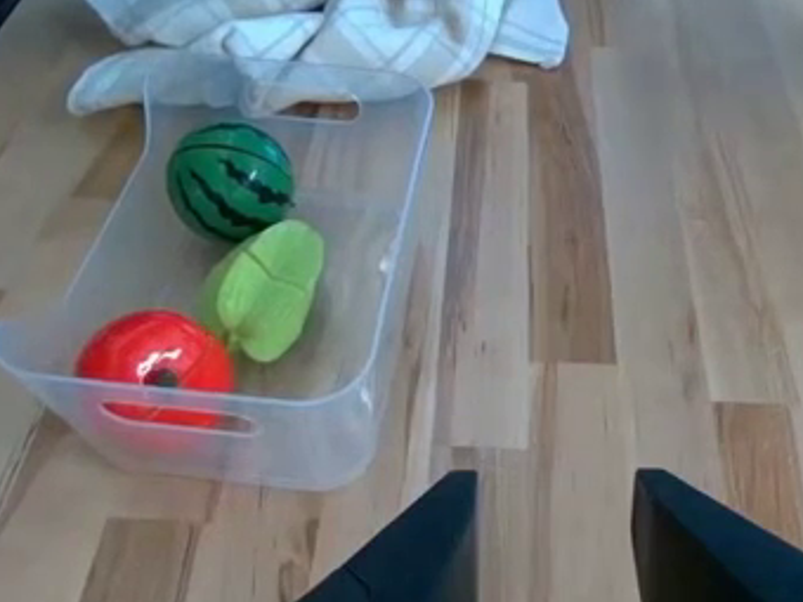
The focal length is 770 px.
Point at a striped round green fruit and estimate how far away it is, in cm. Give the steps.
Pixel: (230, 180)
Edge pixels: (174, 207), (283, 152)
Size in pixels = √((283 − 174)² + (207 − 152)²) = 122 px
Real size ≈ 5.9 cm
Distance = focal length × real size / size in pixels = 770 × 5.9 / 122 = 37.2 cm
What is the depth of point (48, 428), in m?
0.337
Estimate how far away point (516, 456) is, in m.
0.343
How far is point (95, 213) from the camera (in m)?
0.416
